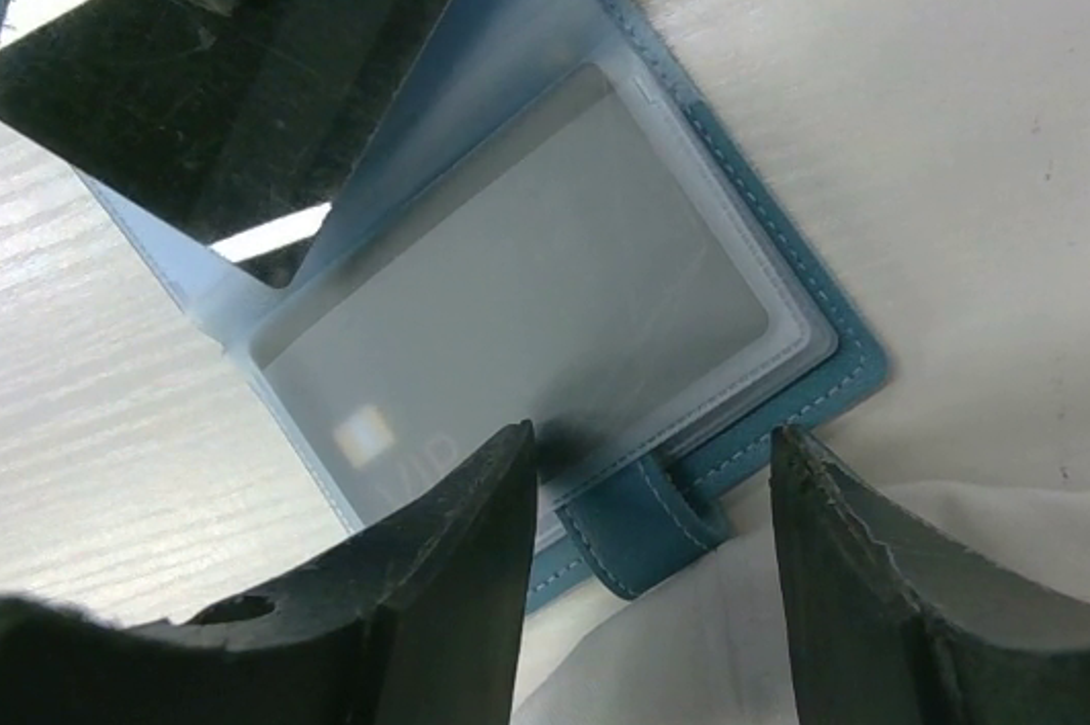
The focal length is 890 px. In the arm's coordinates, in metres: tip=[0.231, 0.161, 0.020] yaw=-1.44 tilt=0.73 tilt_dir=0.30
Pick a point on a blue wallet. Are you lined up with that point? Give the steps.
Blue wallet: pixel (644, 521)
Where the gripper would land if lowered vertically: (652, 439)
Error right in the picture ≈ -0.001 m
Error up in the picture ≈ -0.015 m
Picture right, in the arm's axes = (cos(yaw), sin(yaw)) = (cos(-1.44), sin(-1.44)) = (0.130, -0.991)
Picture up, in the arm's axes = (-sin(yaw), cos(yaw)) = (0.991, 0.130)
Move = error right × picture right + error up × picture up = -0.001 × (0.130, -0.991) + (-0.015) × (0.991, 0.130) = (-0.015, -0.001) m
Target = tip + move = (0.231, 0.161) + (-0.015, -0.001) = (0.216, 0.160) m
Length of the move = √((-0.015)² + (-0.001)²) = 0.015 m
Lined up (within 0.02 m)? 0.015 < 0.02, so yes
